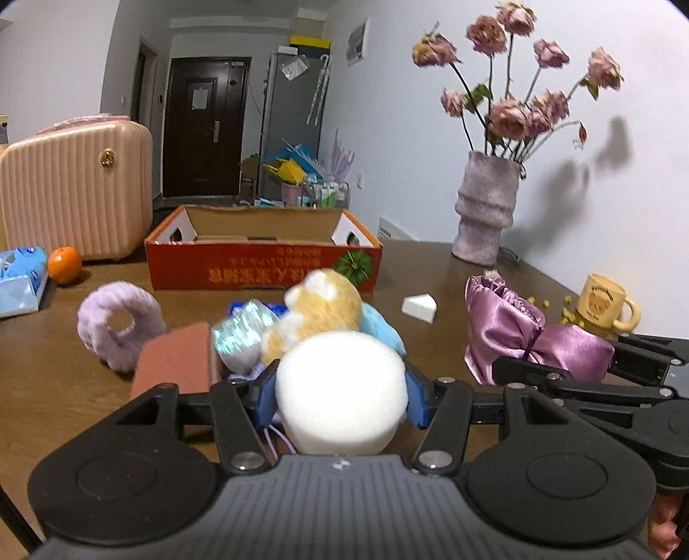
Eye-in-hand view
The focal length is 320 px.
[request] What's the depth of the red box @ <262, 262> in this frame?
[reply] Around 41.2 cm.
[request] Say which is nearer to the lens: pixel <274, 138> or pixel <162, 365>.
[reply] Closer: pixel <162, 365>
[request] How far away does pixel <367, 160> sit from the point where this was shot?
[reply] Looks like 178.7 cm.
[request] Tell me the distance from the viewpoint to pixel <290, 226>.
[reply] It's 62.3 cm away.
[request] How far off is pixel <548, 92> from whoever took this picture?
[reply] 41.4 cm from the camera.
